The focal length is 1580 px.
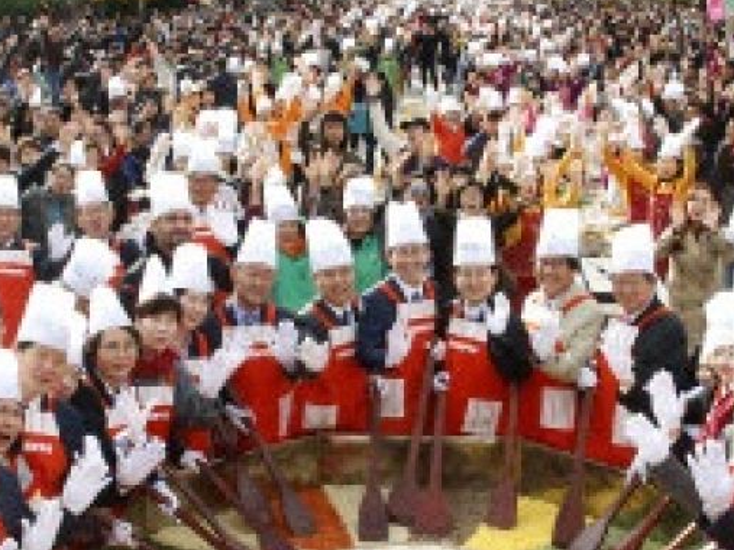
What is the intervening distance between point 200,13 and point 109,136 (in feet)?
154

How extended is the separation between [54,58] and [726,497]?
29158 mm

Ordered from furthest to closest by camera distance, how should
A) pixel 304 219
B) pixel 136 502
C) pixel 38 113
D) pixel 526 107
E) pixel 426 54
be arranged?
pixel 426 54
pixel 526 107
pixel 38 113
pixel 304 219
pixel 136 502

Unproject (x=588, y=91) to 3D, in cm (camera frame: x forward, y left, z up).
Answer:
(2434, -342, 282)

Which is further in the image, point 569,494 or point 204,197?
point 204,197

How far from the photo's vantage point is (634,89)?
22991 millimetres

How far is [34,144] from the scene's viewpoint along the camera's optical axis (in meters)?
14.3

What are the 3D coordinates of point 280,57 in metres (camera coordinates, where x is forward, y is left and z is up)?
(31.11, 1.69, 4.25)

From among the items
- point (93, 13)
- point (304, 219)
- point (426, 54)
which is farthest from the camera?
point (93, 13)

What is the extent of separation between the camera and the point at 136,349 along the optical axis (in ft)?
22.1

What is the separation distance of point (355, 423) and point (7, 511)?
9.96 feet

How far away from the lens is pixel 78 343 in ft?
22.7

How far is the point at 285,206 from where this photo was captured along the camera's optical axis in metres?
10.7

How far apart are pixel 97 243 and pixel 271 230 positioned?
1.15 meters

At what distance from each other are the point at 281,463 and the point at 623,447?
1722 mm

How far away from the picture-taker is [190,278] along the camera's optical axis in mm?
8012

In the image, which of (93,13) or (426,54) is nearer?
(426,54)

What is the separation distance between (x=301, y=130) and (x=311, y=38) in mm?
22166

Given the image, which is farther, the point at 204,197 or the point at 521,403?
the point at 204,197

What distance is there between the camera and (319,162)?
13256 mm

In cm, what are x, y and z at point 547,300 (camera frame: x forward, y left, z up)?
(794, -91, -13)

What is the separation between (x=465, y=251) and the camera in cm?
819

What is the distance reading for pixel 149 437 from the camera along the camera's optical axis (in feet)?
22.4
